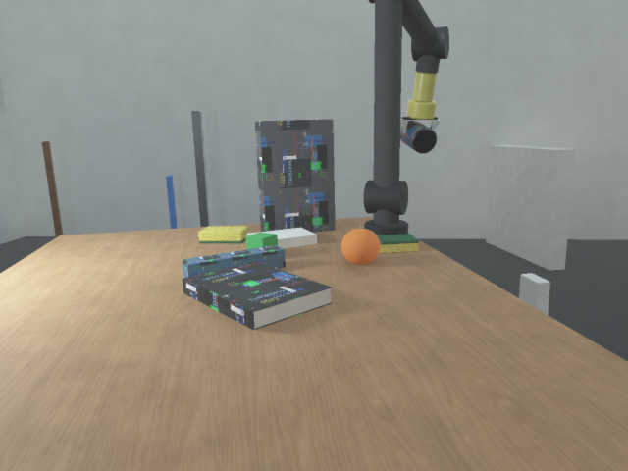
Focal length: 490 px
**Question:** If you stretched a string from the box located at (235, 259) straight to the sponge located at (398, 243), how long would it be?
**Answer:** 34.8 centimetres

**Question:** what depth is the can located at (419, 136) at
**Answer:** 136.2 centimetres

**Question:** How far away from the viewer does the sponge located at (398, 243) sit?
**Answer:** 102.4 centimetres

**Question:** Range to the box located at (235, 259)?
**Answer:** 89.5 centimetres

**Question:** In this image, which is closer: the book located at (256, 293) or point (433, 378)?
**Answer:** point (433, 378)

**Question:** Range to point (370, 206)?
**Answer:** 114.4 centimetres

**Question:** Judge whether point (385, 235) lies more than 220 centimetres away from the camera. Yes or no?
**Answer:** no

